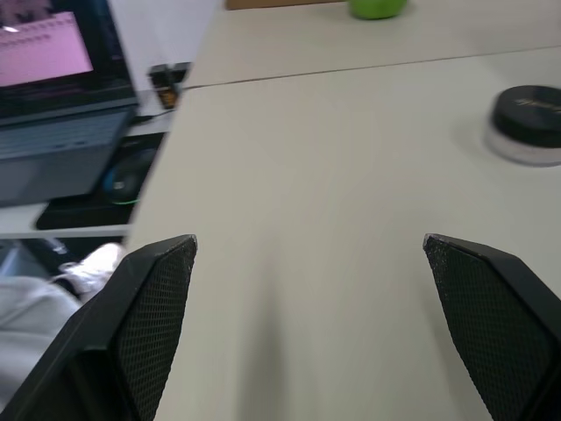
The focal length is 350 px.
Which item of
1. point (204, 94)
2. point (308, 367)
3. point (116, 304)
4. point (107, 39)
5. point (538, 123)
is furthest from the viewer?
point (107, 39)

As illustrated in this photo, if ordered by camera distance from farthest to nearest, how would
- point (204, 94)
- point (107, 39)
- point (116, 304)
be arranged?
point (107, 39), point (204, 94), point (116, 304)

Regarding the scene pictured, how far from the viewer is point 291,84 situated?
332 millimetres

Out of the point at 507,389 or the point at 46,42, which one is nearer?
the point at 507,389

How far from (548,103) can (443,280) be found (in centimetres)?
18.2

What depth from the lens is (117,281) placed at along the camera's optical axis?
2.65 inches

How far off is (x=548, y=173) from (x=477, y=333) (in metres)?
0.17

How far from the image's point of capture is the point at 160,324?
7.3 cm

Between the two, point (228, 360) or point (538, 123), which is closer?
point (228, 360)

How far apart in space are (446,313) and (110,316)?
0.08 meters

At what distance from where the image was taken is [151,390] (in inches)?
2.66

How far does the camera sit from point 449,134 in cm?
23.6

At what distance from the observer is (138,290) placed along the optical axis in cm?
6.5

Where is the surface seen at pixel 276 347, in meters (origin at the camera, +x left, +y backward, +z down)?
(0.000, -0.146, 0.059)

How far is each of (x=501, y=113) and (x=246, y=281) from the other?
18.0 cm

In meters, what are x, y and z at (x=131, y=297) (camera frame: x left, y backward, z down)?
(0.027, -0.063, 0.017)

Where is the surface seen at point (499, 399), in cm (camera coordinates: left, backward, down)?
(-4.5, -6.8, 3.9)

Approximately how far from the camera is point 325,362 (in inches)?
5.37

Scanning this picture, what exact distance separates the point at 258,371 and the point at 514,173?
18.4cm

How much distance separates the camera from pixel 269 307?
0.16 meters

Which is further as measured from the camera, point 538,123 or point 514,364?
point 538,123

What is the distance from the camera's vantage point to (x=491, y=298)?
0.235 feet
